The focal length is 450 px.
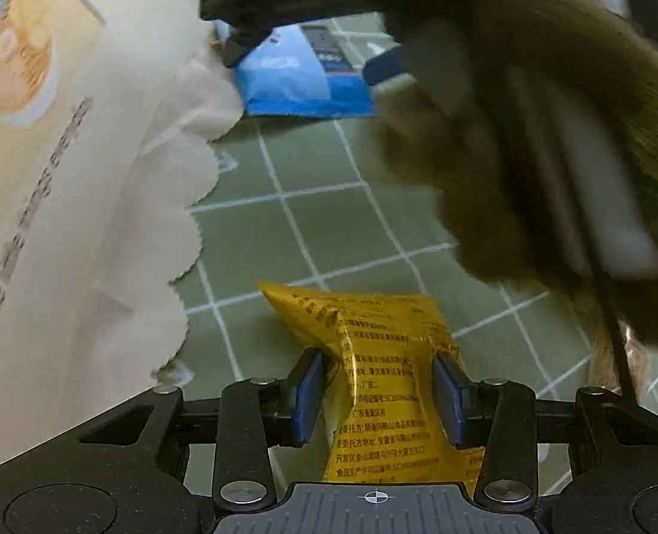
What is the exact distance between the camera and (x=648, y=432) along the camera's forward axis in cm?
6.7

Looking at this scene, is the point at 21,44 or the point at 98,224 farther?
the point at 98,224

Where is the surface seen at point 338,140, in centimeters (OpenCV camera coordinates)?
(0.5, -7.4, 25.5)

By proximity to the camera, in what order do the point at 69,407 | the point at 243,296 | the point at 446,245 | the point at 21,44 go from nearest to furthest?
the point at 21,44 → the point at 69,407 → the point at 243,296 → the point at 446,245

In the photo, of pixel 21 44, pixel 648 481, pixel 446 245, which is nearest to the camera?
pixel 648 481

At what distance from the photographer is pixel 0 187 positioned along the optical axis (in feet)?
0.37

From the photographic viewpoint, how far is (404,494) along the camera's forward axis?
2.42 inches

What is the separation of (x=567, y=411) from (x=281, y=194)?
172 millimetres

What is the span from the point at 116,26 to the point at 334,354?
0.17m

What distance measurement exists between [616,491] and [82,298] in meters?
0.17

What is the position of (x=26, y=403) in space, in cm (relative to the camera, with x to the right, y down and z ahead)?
(-10.4, 4.6, 12.1)

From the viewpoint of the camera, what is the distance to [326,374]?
139mm

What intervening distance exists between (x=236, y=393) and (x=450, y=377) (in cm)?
5.7

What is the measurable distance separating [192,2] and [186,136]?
0.290ft

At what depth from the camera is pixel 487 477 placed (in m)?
0.06

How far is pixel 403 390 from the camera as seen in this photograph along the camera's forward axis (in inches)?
5.23

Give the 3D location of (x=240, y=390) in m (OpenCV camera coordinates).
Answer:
(-0.021, 0.028, 0.099)

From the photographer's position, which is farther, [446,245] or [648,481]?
[446,245]

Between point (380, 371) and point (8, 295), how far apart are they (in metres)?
0.12

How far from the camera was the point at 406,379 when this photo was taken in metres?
0.14

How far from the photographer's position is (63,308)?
0.14m

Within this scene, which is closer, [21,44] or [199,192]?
[21,44]

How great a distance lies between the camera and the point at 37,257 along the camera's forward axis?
13.2 cm
